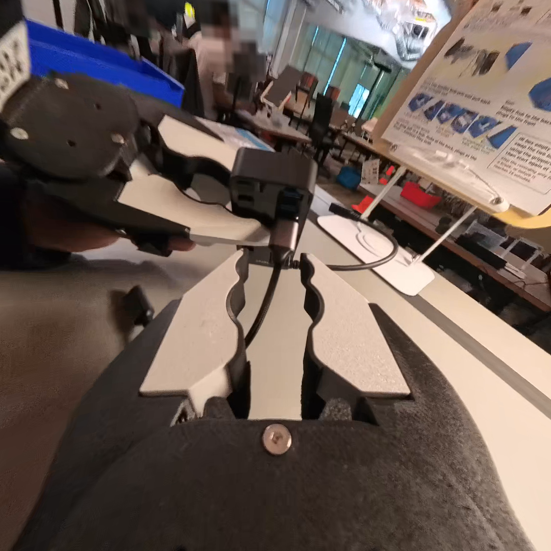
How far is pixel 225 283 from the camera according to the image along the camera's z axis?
0.10 metres

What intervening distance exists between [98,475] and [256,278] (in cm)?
24.2

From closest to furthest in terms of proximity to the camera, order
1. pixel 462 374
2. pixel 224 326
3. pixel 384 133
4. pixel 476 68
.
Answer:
pixel 224 326 < pixel 462 374 < pixel 476 68 < pixel 384 133

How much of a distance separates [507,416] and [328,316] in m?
0.33

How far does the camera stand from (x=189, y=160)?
15.9 centimetres

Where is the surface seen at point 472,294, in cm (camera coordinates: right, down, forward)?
(155.7, 15.3, 185.5)

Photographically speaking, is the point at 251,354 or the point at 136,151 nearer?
the point at 136,151

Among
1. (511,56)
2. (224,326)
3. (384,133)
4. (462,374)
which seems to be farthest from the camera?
(384,133)

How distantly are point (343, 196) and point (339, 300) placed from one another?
4.16m

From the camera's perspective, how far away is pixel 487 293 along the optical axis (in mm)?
1296

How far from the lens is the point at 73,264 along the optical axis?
21.4 cm

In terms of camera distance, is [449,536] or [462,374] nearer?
[449,536]

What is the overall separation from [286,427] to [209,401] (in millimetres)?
21

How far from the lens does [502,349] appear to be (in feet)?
1.18

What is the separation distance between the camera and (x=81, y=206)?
127 mm

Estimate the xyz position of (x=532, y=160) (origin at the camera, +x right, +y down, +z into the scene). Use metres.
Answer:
(0.361, -0.161, 0.330)

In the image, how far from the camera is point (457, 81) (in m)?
0.38

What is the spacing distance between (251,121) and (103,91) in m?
2.38

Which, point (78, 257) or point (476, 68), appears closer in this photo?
point (78, 257)

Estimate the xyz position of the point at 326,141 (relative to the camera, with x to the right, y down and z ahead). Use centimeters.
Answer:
(82.1, -212.3, 376.2)

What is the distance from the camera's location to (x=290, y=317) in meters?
0.26

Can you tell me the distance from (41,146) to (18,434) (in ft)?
0.50

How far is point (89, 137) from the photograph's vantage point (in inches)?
5.24
